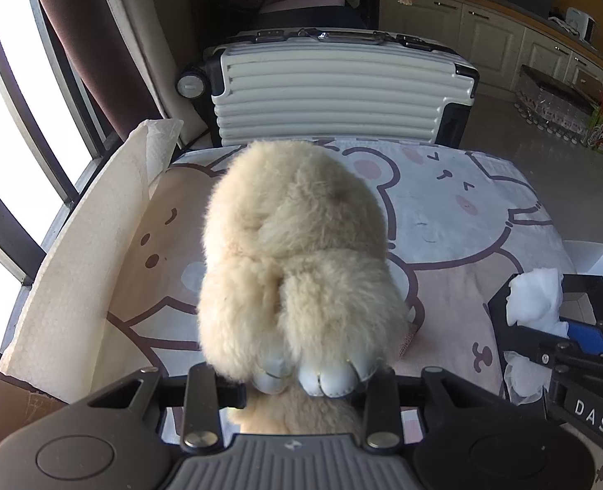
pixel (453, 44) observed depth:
1.046 m
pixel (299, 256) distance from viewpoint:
0.093 m
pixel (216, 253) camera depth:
0.100 m
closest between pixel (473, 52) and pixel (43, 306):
Pixel (43, 306)
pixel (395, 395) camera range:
0.073 m
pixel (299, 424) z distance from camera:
0.087 m
